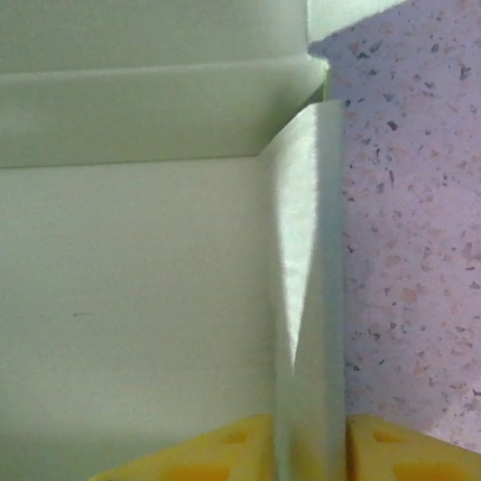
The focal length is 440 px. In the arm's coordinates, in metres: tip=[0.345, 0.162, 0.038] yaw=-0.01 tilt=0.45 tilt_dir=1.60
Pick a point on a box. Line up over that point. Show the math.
Box: at (141, 154)
Spot straight below the gripper: (308, 436)
Offset right in the picture ≈ -0.043 m
Offset up in the picture ≈ 0.066 m
Picture right, in the arm's axes = (cos(yaw), sin(yaw)) = (cos(-0.01), sin(-0.01)) = (1.000, -0.010)
Picture up, in the arm's axes = (-sin(yaw), cos(yaw)) = (0.010, 1.000)
Move = offset right · picture right + offset up · picture up = -0.043 · (1.000, -0.010) + 0.066 · (0.010, 1.000) = (-0.042, 0.066) m
New position = tip + move = (0.345, 0.162) + (-0.042, 0.066) = (0.303, 0.228) m
Length of the move = √((-0.042)² + 0.066²) = 0.078 m
Lined up already (within 0.02 m)? 0.078 ≥ 0.02, so no
